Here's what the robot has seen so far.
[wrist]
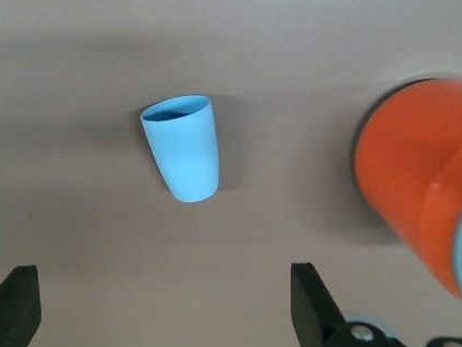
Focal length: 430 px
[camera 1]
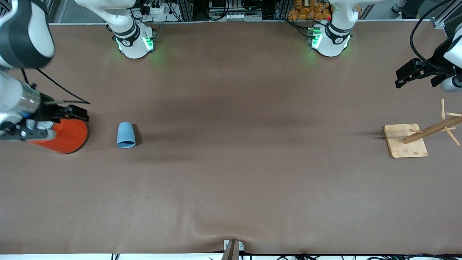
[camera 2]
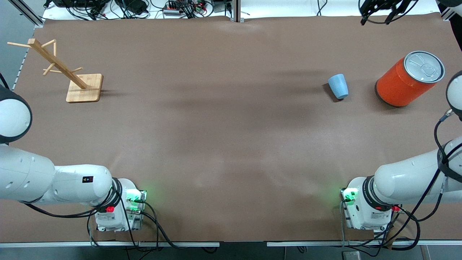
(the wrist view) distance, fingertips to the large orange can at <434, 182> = 27.5 centimetres
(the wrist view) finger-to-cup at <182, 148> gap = 28.6 centimetres
